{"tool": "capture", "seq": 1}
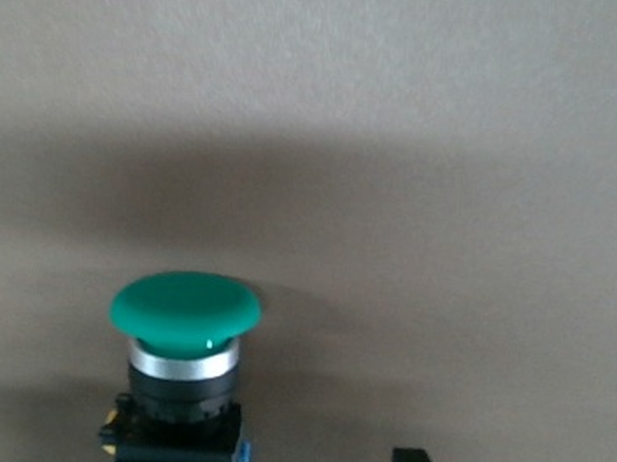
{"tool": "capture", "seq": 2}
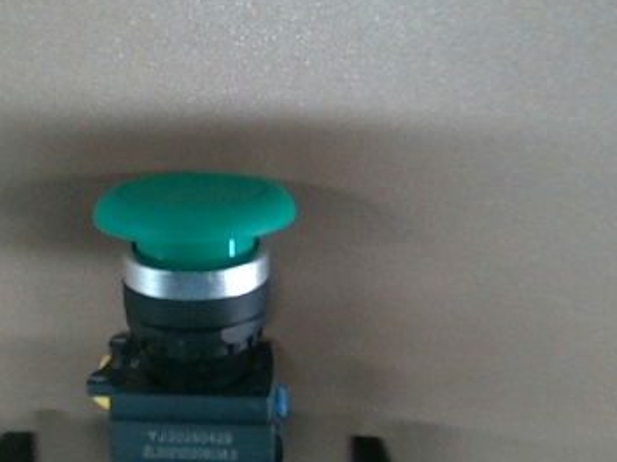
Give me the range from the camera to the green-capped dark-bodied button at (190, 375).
roughly 13.2 centimetres
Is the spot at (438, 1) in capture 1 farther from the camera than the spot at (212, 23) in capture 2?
yes
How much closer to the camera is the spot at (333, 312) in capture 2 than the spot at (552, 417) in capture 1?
4.9 centimetres
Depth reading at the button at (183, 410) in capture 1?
roughly 17.2 centimetres
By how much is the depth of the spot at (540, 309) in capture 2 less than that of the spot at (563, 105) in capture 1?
2.7 centimetres
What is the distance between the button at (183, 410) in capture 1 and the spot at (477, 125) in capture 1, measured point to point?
roughly 10.8 centimetres
